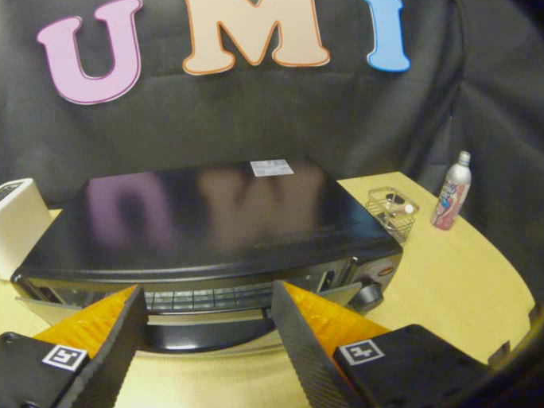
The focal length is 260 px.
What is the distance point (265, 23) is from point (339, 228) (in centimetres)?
54.7

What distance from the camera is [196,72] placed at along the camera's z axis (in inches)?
19.51

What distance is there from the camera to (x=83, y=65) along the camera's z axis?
16.00 inches

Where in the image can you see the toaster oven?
(207, 232)

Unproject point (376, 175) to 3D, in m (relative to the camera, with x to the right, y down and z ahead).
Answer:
(0.339, -0.097, 0.785)

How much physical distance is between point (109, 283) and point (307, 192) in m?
0.212

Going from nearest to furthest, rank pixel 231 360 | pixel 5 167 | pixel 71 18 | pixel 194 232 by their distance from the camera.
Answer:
1. pixel 194 232
2. pixel 231 360
3. pixel 71 18
4. pixel 5 167

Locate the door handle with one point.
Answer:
(207, 335)

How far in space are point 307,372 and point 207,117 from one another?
0.596 metres

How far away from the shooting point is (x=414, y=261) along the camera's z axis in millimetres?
439

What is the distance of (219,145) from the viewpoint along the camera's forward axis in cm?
61.4

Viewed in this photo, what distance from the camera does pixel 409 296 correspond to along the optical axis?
0.366 meters

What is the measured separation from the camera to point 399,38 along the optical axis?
542 mm

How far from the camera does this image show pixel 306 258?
0.186 meters

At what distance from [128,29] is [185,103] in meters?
0.257

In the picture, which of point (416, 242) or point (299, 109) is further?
point (299, 109)

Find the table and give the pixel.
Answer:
[454, 291]

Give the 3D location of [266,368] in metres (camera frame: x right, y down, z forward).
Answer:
(0.007, 0.236, 0.266)

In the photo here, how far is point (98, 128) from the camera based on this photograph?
0.506 m

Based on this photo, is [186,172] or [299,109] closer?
[186,172]
